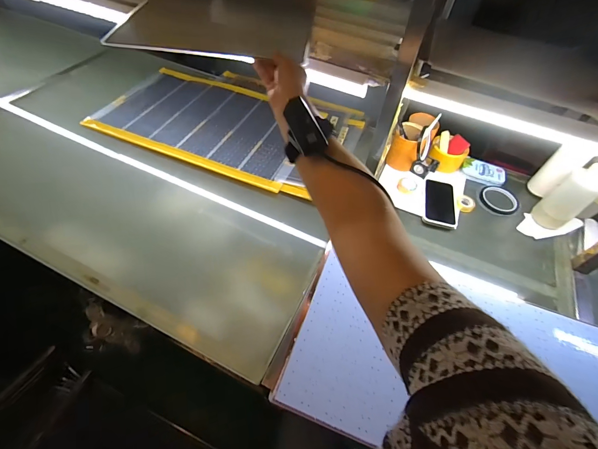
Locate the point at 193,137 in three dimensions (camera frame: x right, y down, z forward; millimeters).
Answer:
(-294, -241, 843)

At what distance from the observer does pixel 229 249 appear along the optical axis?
0.811 m

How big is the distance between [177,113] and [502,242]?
3.172 feet

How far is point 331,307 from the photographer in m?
0.582

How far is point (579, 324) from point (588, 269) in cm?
15.1

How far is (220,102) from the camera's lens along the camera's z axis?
0.956 metres

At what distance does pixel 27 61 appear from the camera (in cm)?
144.9

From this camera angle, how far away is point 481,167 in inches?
32.58

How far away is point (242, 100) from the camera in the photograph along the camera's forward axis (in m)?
0.962

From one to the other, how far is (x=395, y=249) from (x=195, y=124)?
0.777 meters

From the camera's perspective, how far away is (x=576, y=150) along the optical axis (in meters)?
0.689

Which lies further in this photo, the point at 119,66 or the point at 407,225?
the point at 119,66

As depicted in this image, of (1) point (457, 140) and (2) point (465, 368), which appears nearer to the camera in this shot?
(2) point (465, 368)

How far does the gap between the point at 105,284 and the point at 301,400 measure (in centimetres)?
41.8

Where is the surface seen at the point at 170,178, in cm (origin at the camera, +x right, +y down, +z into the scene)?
(-43.8, -15.7, 103.1)

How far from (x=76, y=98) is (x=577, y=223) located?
1581 mm

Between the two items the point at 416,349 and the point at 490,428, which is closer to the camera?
the point at 490,428

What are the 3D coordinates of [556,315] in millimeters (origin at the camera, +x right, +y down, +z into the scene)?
(511, 179, 602)

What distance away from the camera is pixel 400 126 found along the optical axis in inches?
30.08

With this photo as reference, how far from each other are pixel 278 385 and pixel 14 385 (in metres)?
0.963

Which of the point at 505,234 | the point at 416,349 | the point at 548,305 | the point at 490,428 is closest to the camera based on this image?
the point at 490,428

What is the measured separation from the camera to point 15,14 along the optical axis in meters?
1.346

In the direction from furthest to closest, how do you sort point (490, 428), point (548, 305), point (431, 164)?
1. point (431, 164)
2. point (548, 305)
3. point (490, 428)
